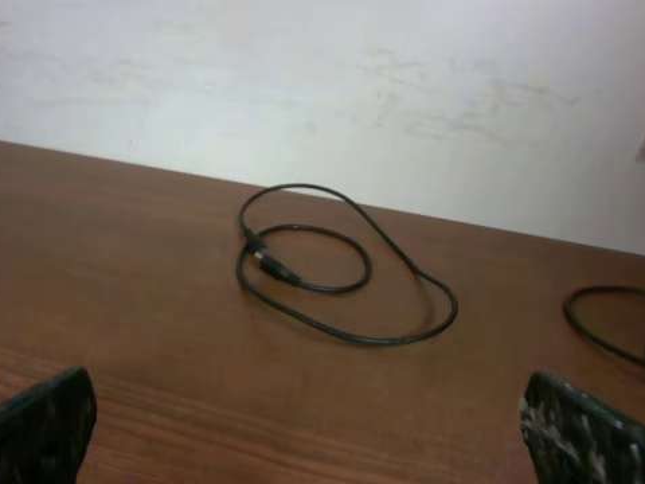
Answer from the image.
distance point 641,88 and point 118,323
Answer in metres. Roughly 0.616 m
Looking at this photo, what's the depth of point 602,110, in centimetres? Roughly 53.3 cm
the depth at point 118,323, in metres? Roughly 0.353 m
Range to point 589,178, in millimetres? Roughly 571 mm
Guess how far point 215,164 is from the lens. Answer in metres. Roughly 0.629 m
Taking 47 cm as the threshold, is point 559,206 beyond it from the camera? Yes
